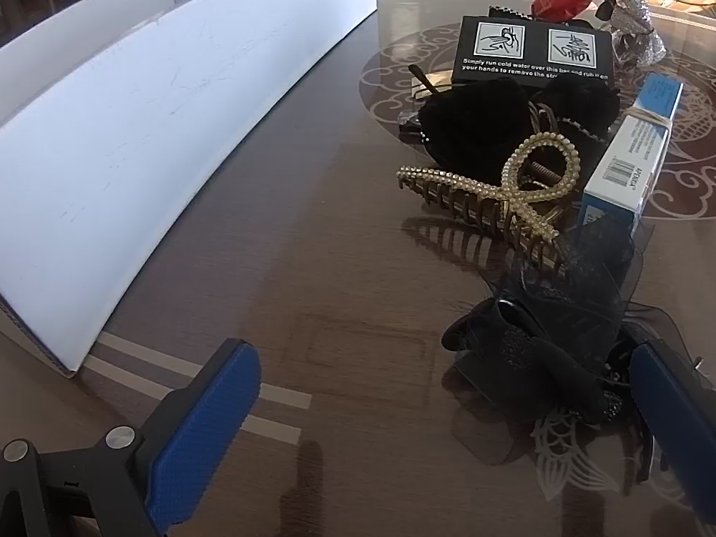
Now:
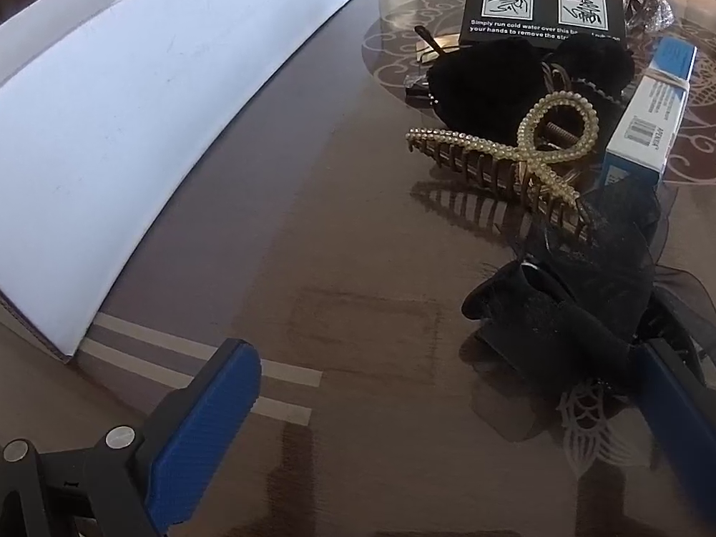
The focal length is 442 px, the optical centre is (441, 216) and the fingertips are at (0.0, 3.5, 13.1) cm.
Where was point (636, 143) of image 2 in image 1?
[614, 183]
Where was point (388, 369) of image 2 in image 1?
[372, 393]
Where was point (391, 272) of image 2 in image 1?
[380, 303]
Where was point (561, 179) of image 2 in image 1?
[541, 217]
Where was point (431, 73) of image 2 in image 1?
[423, 112]
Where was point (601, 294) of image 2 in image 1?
[573, 329]
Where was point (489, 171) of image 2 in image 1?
[474, 209]
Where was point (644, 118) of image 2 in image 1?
[624, 158]
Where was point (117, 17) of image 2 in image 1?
[125, 51]
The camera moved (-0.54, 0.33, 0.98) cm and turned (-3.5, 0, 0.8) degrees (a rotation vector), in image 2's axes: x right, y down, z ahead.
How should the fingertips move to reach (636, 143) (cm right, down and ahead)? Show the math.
In image 1: (614, 183)
Lens distortion: too large to triangulate
Depth by eye ≈ 14.8 cm
Right of the camera ≈ 7.1 cm
Down from the camera ≈ -2.7 cm
From the fingertips = (right, down, depth) - fingertips = (7.1, -2.7, 14.8) - (0.0, 3.5, 13.1) = (7.1, -6.2, 1.7) cm
Between the fingers? no
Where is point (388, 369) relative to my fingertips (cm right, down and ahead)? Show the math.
In image 1: (372, 393)
Lens distortion: too large to triangulate
Depth by eye ≈ 13.4 cm
Right of the camera ≈ -1.7 cm
Down from the camera ≈ 4.9 cm
From the fingertips = (right, down, depth) - fingertips = (-1.7, 4.9, 13.4) - (0.0, 3.5, 13.1) = (-1.7, 1.4, 0.3) cm
Between the fingers? maybe
